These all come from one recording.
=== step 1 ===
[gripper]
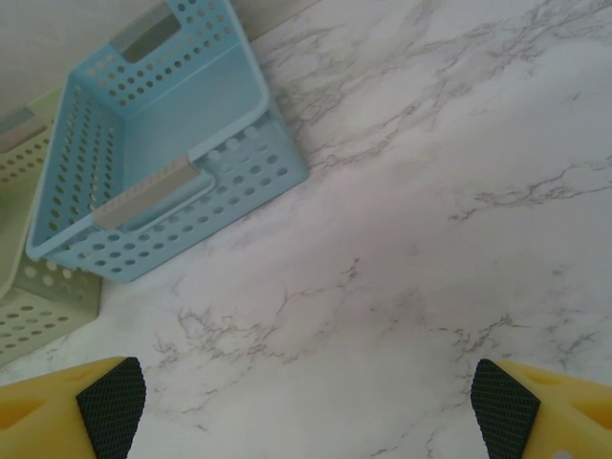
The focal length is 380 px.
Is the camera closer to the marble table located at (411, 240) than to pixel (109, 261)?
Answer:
yes
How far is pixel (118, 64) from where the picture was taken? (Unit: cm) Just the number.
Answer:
44.4
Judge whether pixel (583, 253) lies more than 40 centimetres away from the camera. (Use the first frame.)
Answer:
no
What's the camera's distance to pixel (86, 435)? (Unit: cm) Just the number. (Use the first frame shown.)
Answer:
7.2
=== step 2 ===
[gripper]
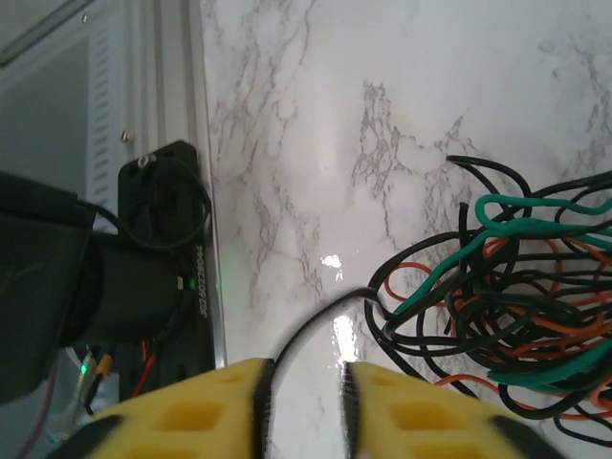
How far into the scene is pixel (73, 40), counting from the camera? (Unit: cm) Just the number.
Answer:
36.5
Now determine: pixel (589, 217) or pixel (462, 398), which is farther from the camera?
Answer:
pixel (589, 217)
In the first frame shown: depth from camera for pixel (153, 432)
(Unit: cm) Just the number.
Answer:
24.9
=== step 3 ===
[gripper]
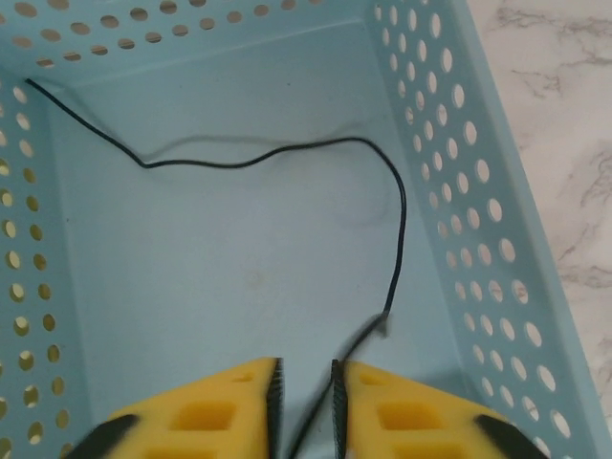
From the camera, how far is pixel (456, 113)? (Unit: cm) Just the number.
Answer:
14.5
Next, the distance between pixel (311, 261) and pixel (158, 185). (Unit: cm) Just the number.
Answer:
9.5
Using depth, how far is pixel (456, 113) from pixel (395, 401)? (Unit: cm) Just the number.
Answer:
11.5
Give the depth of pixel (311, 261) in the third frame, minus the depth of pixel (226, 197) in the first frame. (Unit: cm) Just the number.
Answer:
-8.5
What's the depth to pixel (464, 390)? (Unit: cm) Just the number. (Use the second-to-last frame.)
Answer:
15.8
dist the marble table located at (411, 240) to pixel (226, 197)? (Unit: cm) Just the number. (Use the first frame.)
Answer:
13.8
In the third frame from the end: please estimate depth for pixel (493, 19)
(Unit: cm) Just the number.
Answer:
30.1
